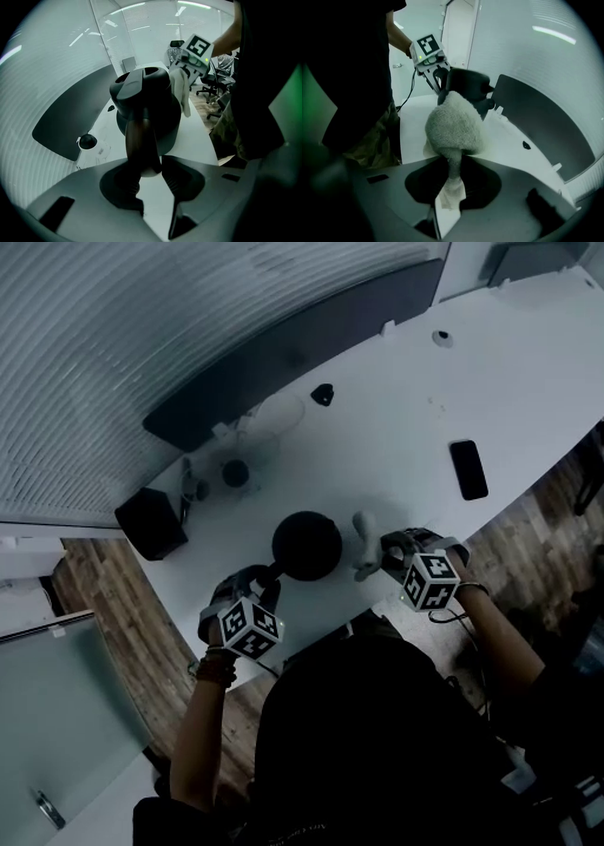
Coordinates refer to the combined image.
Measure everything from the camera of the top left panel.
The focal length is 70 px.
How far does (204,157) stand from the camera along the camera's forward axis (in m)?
0.185

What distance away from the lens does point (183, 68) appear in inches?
7.30

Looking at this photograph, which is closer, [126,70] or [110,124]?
[110,124]

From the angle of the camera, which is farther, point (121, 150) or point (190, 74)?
point (121, 150)

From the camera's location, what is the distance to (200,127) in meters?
0.253

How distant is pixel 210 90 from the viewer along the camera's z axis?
4.496 ft

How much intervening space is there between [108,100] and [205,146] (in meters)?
0.713

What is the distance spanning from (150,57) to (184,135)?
7.045ft

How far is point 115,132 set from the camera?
12.66 inches

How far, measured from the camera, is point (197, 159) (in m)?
0.188

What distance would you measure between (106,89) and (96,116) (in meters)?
0.260

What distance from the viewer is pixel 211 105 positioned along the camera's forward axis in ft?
4.305

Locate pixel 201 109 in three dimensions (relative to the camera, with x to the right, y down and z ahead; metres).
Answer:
(1.072, -0.245, 1.299)

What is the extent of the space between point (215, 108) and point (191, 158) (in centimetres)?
171.9

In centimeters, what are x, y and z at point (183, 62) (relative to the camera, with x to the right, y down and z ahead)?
(10.2, -18.4, 17.3)

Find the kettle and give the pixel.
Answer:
(148, 102)

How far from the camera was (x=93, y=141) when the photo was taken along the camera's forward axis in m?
0.208

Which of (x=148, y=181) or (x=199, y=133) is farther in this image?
(x=199, y=133)
